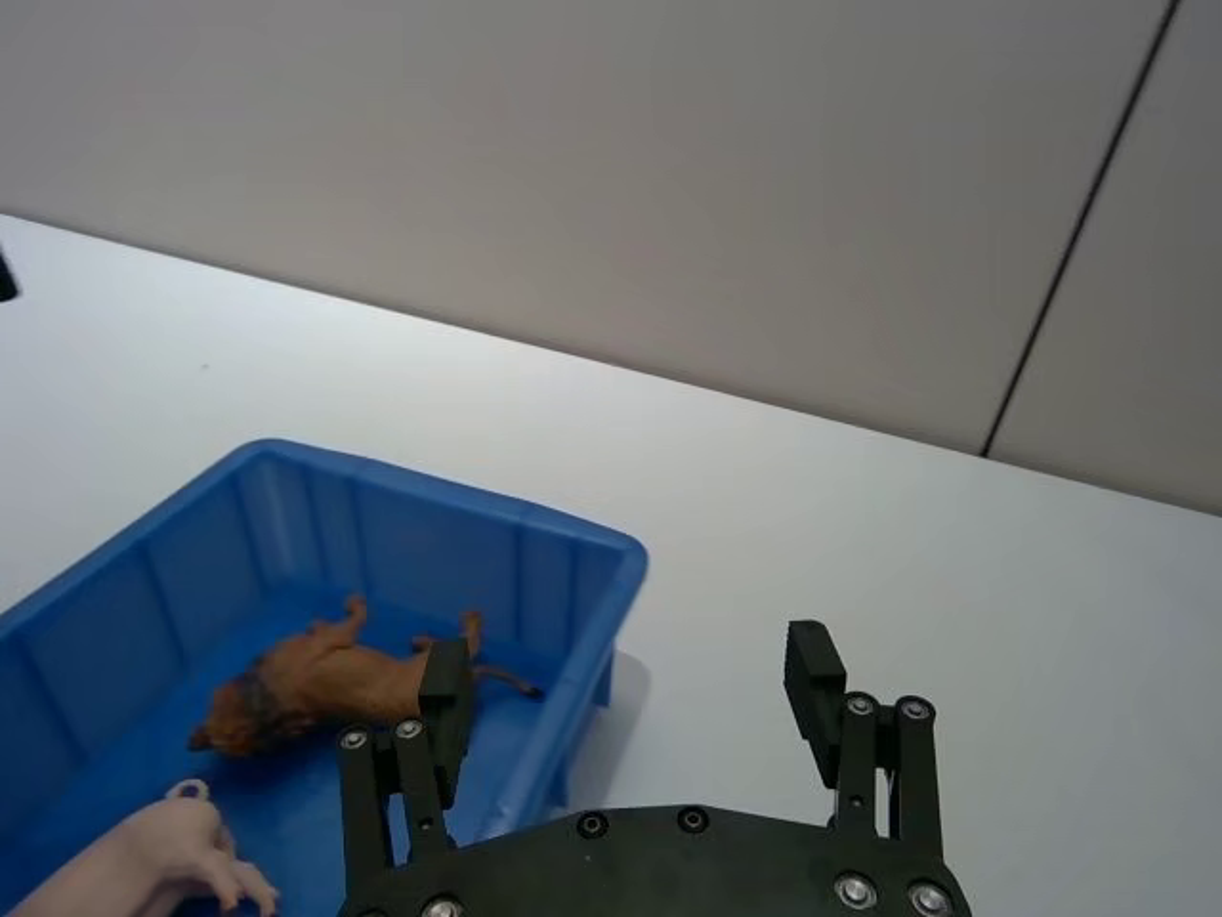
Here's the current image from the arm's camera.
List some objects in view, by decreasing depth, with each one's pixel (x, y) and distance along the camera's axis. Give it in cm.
1. brown toy dog: [319, 677]; 26.8 cm
2. blue plastic bin: [107, 669]; 25.9 cm
3. pink toy pig: [176, 849]; 21.8 cm

